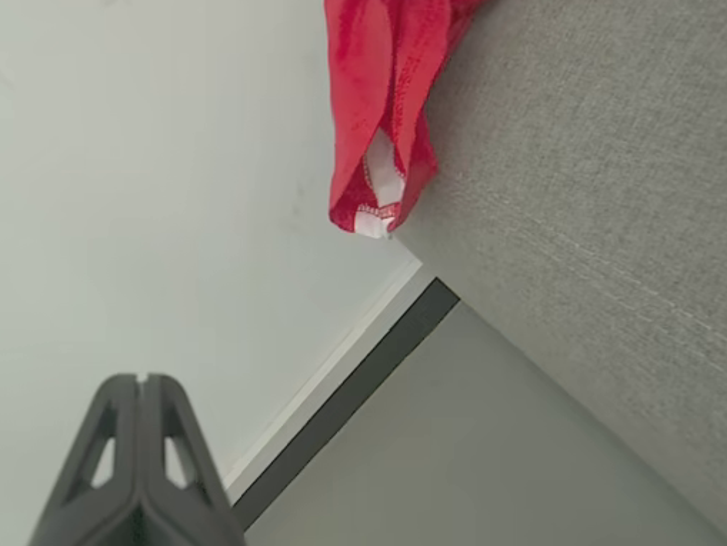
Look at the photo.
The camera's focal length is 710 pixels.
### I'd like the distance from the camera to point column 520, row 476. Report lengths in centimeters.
61.6

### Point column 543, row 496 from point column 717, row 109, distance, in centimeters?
43.4

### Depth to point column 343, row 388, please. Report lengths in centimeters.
74.6

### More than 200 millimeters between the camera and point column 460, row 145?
Yes.

